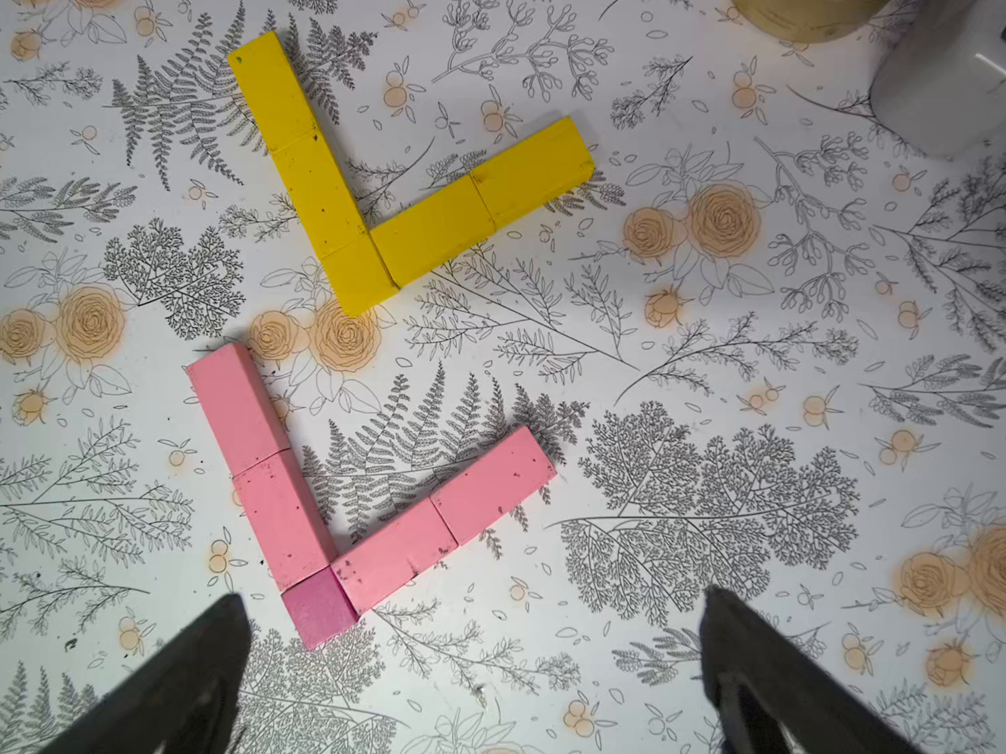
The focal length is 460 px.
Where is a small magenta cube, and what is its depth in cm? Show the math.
Pixel: (316, 601)
Endpoints: (294, 622), (344, 593)
Apparent size = sqrt((344 - 294)**2 + (622 - 593)**2) = 58 px
Real size ~ 3.0 cm
Distance = focal length * real size / apparent size = 460 * 3.0 / 58 = 23.8 cm
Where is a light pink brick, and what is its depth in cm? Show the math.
Pixel: (515, 468)
Endpoints: (445, 521), (541, 449)
Apparent size = sqrt((541 - 445)**2 + (521 - 449)**2) = 120 px
Real size ~ 6.0 cm
Distance = focal length * real size / apparent size = 460 * 6.0 / 120 = 23.0 cm
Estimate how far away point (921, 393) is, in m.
0.244
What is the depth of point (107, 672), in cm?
25.2
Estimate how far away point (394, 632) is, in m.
0.247
